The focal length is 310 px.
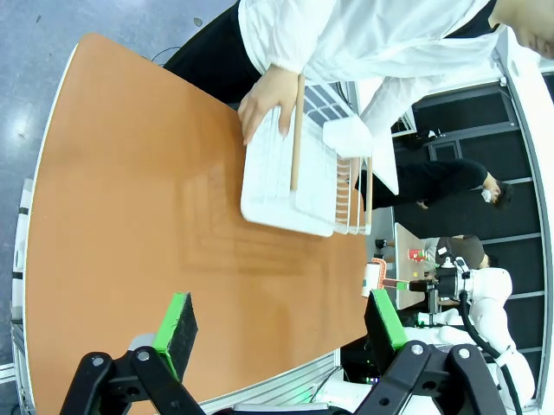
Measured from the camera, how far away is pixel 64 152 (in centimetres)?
34.9

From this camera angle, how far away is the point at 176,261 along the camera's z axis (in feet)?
1.608

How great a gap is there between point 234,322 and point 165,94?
1.454ft

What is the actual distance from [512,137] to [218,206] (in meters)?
3.759

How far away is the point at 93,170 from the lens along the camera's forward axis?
15.18 inches

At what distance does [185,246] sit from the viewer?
0.511 metres

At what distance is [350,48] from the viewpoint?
60.4 cm

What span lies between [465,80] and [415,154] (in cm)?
122.9

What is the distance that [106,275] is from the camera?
1.255 feet

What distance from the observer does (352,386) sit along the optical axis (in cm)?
99.4

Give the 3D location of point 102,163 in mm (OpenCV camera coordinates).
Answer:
(-250, -69, 400)

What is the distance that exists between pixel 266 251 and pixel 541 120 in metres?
3.657

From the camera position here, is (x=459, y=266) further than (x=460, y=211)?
No

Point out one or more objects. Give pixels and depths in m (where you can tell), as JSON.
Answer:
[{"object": "table", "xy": [139, 215], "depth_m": 0.444}, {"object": "rack", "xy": [290, 173]}]

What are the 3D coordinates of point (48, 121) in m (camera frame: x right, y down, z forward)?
(-0.307, -0.122, 0.331)

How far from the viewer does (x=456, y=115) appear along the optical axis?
3.346 meters

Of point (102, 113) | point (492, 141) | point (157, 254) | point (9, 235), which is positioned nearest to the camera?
point (102, 113)

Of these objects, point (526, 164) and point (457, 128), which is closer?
point (526, 164)
